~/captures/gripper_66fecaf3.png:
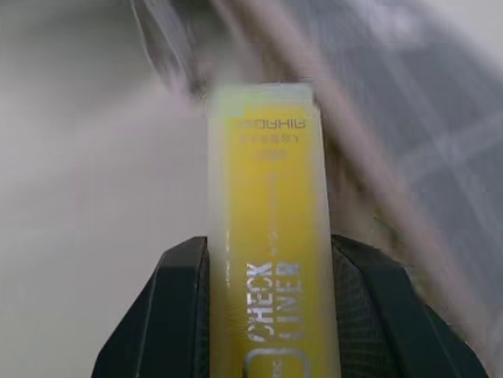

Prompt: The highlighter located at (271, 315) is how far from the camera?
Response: Approximately 8.0cm.

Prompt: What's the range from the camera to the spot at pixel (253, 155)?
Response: 9.6cm.

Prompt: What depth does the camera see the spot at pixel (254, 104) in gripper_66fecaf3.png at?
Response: It's about 10.2cm away.

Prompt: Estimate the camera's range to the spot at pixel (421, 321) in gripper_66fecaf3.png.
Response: Looks like 6.5cm.

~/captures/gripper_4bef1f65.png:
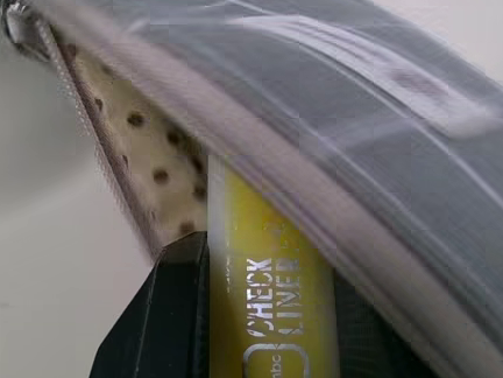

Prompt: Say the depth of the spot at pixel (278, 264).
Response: Its depth is about 8.0cm.

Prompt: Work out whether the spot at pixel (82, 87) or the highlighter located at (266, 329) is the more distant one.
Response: The spot at pixel (82, 87).

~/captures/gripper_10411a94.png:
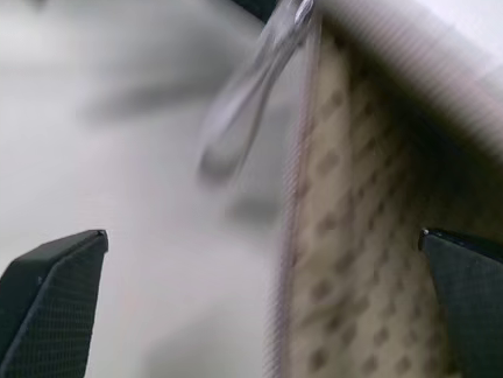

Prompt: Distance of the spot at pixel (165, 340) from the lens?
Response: About 12.8cm.

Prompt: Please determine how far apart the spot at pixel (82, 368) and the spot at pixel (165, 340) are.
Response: That's roughly 5.2cm.

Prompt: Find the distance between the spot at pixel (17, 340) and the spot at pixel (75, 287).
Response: Roughly 2.0cm.

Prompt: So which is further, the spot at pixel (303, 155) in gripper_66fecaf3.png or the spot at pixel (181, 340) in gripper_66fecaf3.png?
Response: the spot at pixel (303, 155) in gripper_66fecaf3.png

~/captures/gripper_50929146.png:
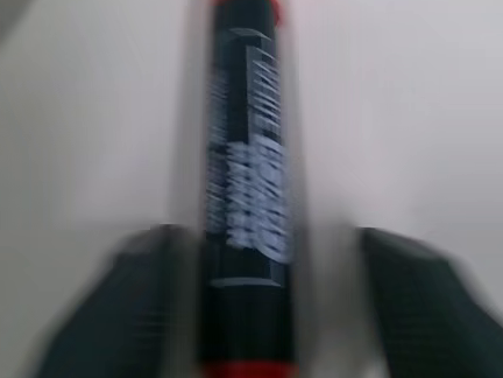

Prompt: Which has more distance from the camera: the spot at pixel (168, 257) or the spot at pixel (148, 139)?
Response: It's the spot at pixel (148, 139).

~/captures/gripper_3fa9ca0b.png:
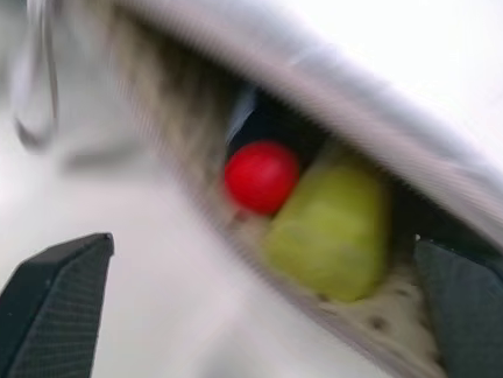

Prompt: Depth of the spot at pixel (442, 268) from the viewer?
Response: Close to 8.8cm.

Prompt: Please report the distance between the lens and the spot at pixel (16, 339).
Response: That's 5.8cm.

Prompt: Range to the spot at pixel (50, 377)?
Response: The camera is 6.4cm from the spot at pixel (50, 377).

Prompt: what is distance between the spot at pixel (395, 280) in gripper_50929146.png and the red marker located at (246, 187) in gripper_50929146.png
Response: Straight line: 3.3cm.

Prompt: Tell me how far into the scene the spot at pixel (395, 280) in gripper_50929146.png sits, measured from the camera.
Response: The spot at pixel (395, 280) in gripper_50929146.png sits about 8.2cm away.

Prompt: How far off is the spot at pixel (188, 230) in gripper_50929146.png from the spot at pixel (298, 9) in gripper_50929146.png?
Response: That's roughly 6.8cm.

